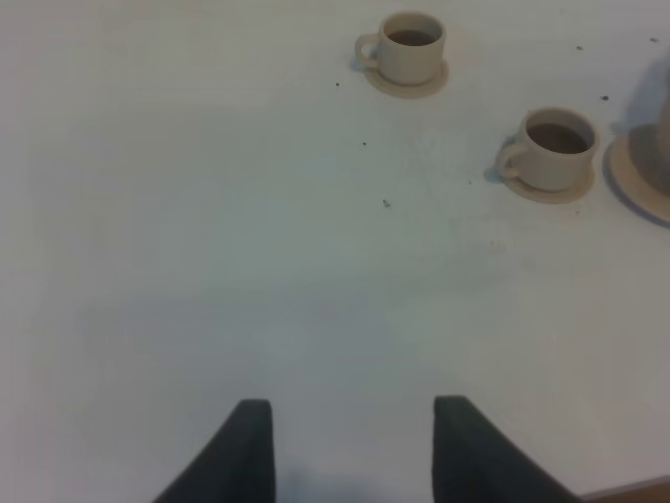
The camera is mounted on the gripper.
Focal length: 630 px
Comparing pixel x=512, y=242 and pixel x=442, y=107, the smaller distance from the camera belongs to pixel x=512, y=242.
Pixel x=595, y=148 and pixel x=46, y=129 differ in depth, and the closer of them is pixel x=595, y=148.
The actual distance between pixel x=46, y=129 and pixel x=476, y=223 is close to 34.7 centimeters.
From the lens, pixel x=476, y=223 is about 45.6 centimeters away.
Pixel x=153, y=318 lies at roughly 40.0 centimeters from the camera.
